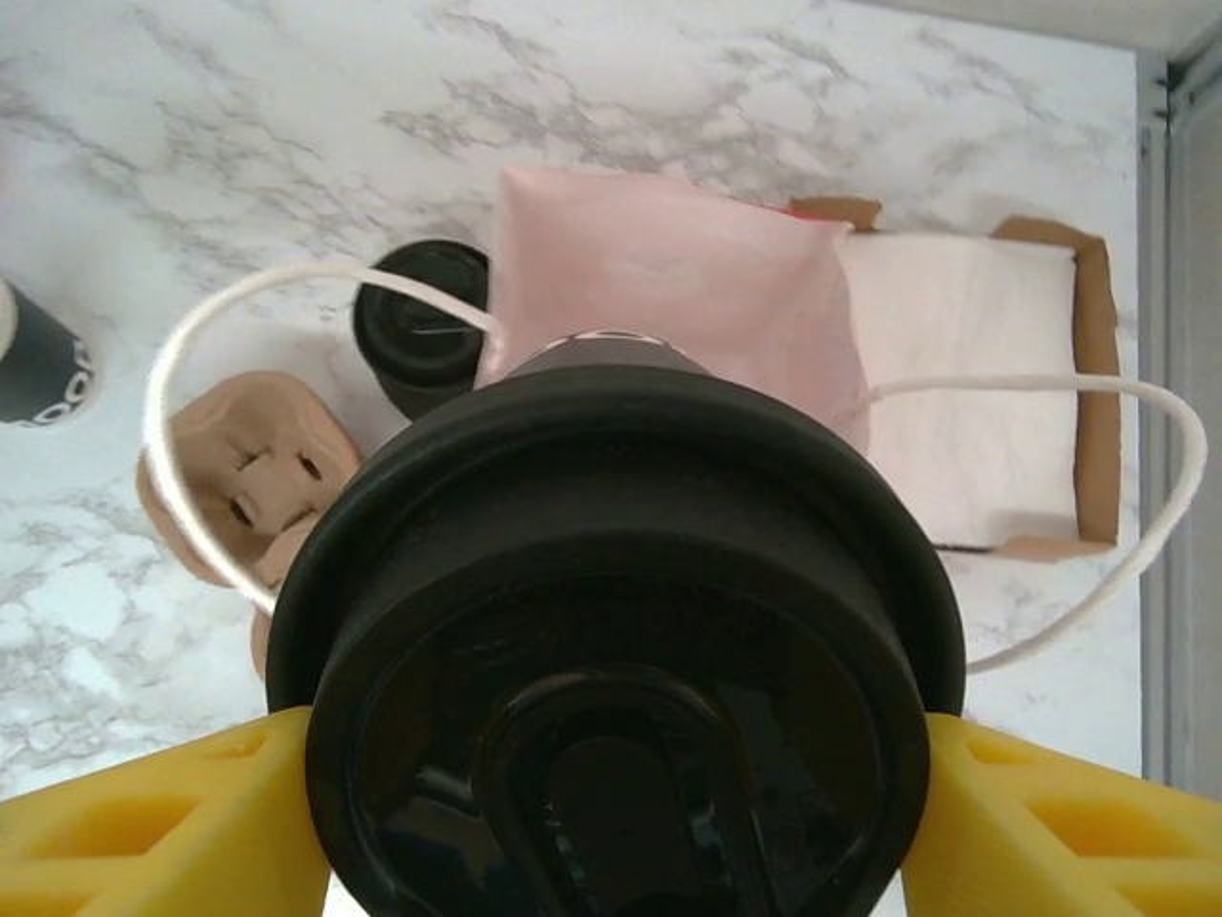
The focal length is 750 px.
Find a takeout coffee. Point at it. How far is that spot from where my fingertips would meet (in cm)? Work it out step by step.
Where the fingertips would meet: pixel (615, 755), depth ≈ 9.3 cm
Takeout coffee: pixel (611, 648), depth ≈ 7.4 cm
Ahead = object depth - fingertip depth = 7.4 - 9.3 = -1.9 cm
Right of the fingertips ≈ 0.0 cm
Down from the fingertips ≈ -1.8 cm
Straight-line distance = √(ahead² + right² + down²) = √((-1.9)² + 0.0² + (-1.8)²) = 2.6 cm
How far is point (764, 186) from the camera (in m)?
0.534
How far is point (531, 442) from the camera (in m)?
0.081
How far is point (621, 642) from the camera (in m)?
0.074
